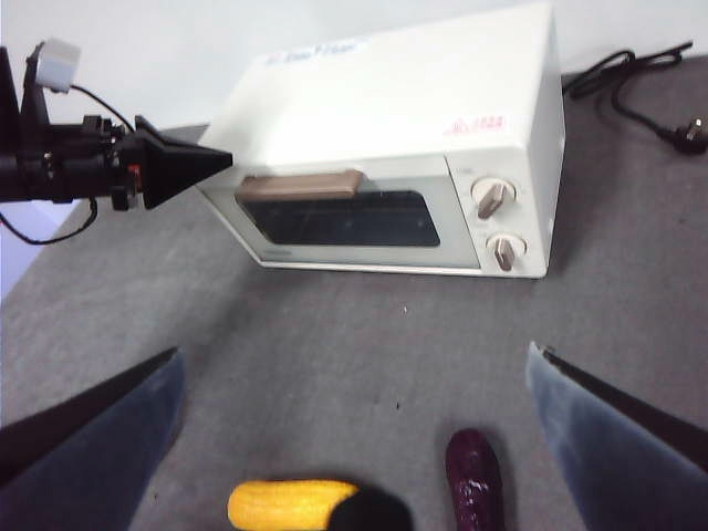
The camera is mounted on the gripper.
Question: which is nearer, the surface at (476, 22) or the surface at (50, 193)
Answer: The surface at (50, 193)

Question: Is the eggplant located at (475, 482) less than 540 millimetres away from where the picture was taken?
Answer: Yes

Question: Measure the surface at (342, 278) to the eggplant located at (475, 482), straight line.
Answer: About 306 millimetres

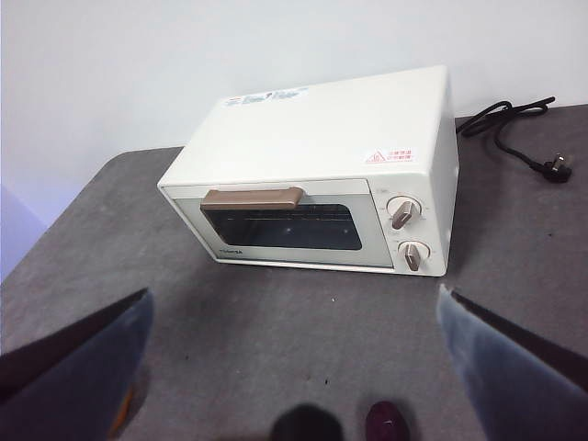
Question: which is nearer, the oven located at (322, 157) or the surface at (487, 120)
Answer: The oven located at (322, 157)

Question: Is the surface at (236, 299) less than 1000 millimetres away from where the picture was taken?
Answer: Yes

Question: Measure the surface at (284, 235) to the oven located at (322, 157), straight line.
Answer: About 149 millimetres

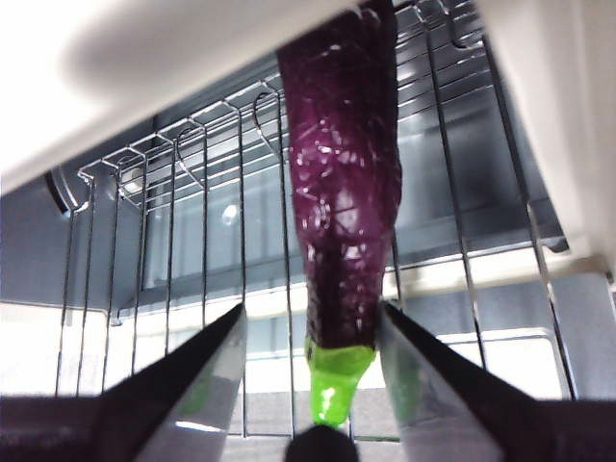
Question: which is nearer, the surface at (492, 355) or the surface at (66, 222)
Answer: The surface at (492, 355)

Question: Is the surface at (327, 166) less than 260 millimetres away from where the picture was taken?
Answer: Yes

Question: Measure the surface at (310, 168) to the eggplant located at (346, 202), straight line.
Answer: About 12 millimetres

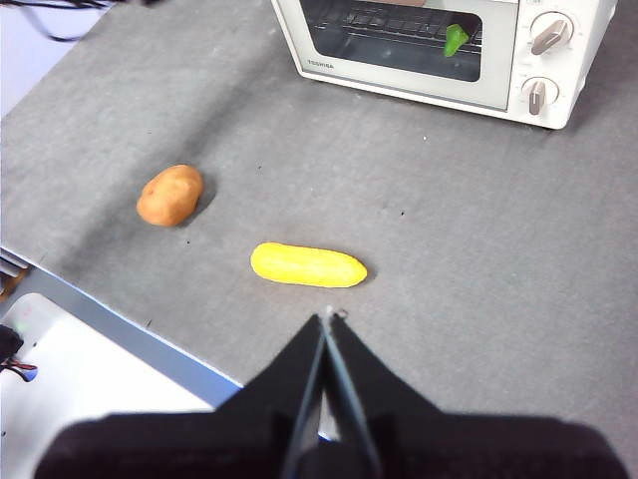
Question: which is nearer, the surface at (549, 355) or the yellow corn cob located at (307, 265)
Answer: The surface at (549, 355)

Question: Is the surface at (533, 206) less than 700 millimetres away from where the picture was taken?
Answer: Yes

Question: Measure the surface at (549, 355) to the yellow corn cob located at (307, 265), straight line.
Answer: About 252 millimetres

